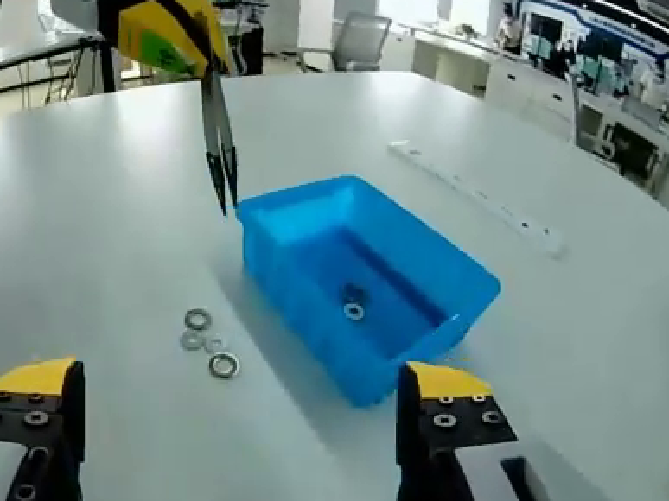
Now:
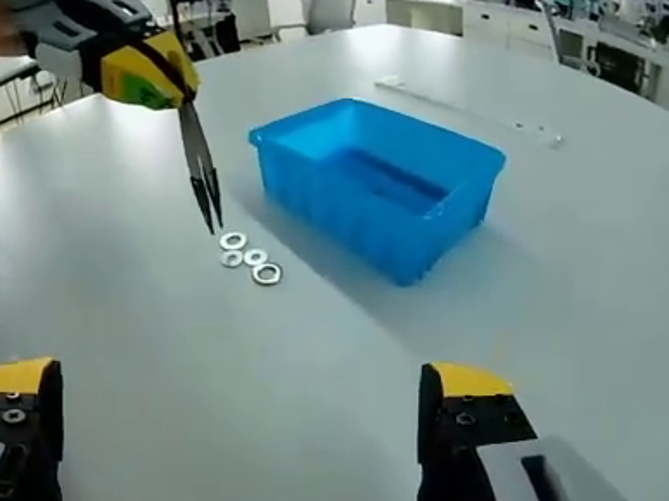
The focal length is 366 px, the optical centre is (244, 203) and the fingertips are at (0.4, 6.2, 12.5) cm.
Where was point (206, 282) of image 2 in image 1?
[162, 357]
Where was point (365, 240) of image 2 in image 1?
[331, 356]
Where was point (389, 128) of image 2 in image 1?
[388, 219]
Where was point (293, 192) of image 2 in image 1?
[271, 280]
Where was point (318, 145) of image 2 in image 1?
[309, 225]
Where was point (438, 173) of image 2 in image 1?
[427, 281]
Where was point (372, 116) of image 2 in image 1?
[372, 201]
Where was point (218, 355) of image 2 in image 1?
[158, 442]
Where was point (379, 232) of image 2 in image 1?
[346, 354]
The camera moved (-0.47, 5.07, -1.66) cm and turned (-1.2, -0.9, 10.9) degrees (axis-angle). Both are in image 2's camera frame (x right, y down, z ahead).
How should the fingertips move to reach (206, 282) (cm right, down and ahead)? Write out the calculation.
In image 1: (162, 357)
Lens distortion: too large to triangulate
Estimated depth ≈ 23.0 cm
Right of the camera = (x − centre x) × depth ÷ focal length = (206 − 244) × 23.0 ÷ 366 = -2.4 cm
Down from the camera = (y − centre y) × depth ÷ focal length = (282 − 203) × 23.0 ÷ 366 = 5.0 cm
From the fingertips = (right, down, depth) − fingertips = (-2.4, 5.0, 23.0) − (0.4, 6.2, 12.5) = (-2.8, -1.2, 10.5) cm
Between the fingers? no
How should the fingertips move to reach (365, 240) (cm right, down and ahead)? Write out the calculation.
In image 1: (331, 356)
Lens distortion: too large to triangulate
Estimated depth ≈ 21.6 cm
Right of the camera ≈ 7.5 cm
Down from the camera ≈ 2.3 cm
From the fingertips = (right, down, depth) − fingertips = (7.5, 2.3, 21.6) − (0.4, 6.2, 12.5) = (7.1, -3.9, 9.1) cm
Between the fingers? no
